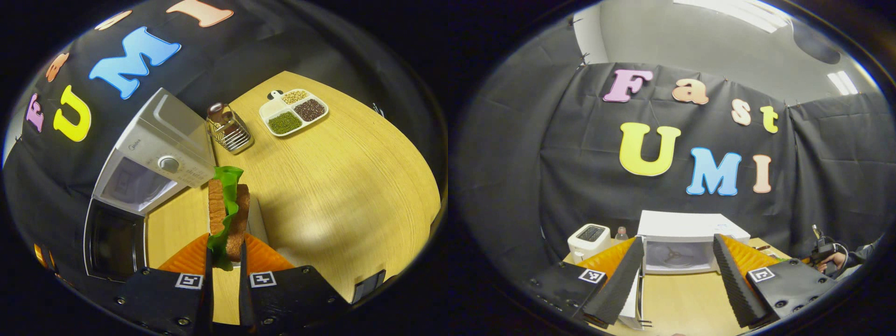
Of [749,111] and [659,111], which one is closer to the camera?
[659,111]

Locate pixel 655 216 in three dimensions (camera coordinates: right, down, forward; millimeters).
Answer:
(-78, 252, 652)

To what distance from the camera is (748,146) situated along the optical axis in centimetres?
101.9

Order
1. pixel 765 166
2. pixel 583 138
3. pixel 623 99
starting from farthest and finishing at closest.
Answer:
pixel 765 166 → pixel 623 99 → pixel 583 138

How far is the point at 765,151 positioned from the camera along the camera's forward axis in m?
1.047

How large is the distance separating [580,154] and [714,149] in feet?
2.753

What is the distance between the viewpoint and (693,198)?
35.30 inches

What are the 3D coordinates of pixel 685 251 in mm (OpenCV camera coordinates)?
(63, 464, 621)

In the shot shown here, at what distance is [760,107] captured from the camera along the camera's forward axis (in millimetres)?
1141

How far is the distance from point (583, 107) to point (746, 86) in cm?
146.0

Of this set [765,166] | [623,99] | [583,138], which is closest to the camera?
[583,138]

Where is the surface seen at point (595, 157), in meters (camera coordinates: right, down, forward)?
(-0.432, -0.069, 0.772)

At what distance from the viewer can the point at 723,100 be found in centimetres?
104.6

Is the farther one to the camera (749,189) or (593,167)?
(749,189)

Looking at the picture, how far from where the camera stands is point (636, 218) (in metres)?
0.793

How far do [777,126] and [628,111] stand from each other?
1.330 meters

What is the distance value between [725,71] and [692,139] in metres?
1.524

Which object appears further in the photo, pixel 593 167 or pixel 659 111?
pixel 659 111

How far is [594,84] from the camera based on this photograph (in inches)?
31.75

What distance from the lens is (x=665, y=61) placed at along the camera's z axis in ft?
5.233

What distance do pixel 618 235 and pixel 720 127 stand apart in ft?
3.176

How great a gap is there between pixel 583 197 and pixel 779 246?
1.553 metres

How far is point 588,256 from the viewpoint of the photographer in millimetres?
389
